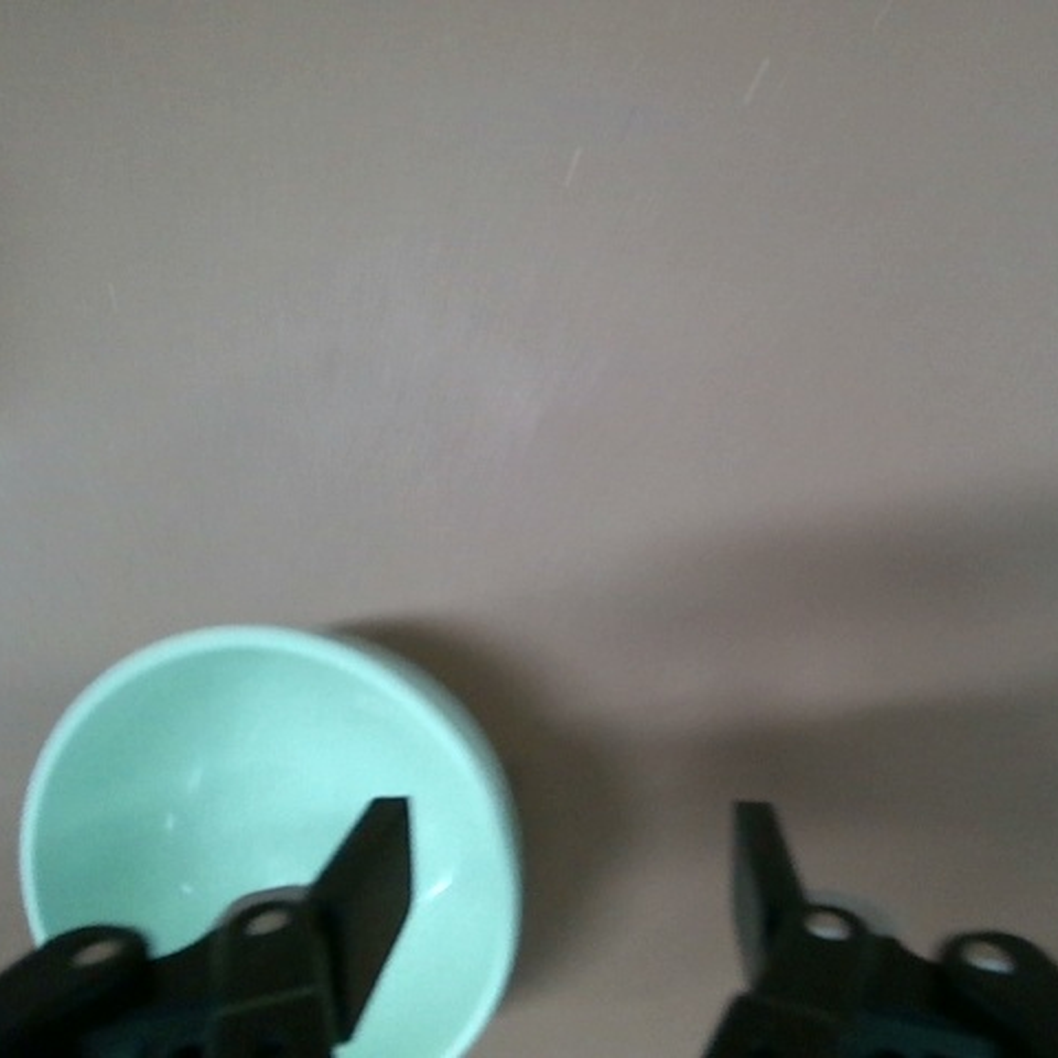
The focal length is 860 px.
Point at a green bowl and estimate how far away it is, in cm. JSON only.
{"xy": [214, 765], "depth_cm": 26.2}
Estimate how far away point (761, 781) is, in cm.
25.7
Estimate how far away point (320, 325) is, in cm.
26.1
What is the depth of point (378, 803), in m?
0.151
